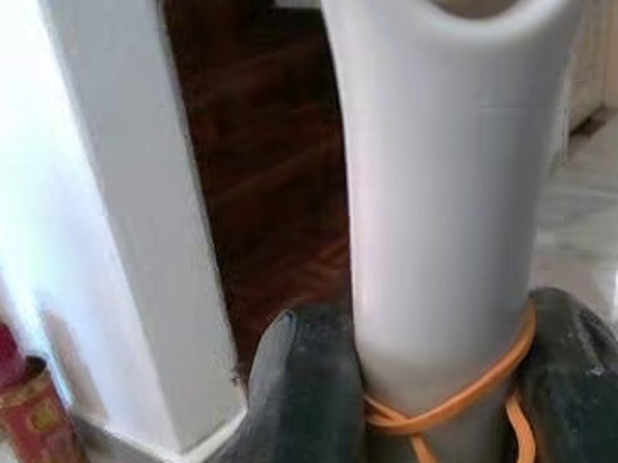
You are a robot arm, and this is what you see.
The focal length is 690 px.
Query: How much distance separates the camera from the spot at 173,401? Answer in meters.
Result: 0.997 meters
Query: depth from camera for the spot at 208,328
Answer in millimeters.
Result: 1023 millimeters
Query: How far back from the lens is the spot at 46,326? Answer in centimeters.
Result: 113.2 centimeters
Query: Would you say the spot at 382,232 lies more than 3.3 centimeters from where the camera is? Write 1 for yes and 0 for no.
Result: 1
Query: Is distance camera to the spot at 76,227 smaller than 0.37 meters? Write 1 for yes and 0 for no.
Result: 0
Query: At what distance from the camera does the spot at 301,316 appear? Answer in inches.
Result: 3.3 inches
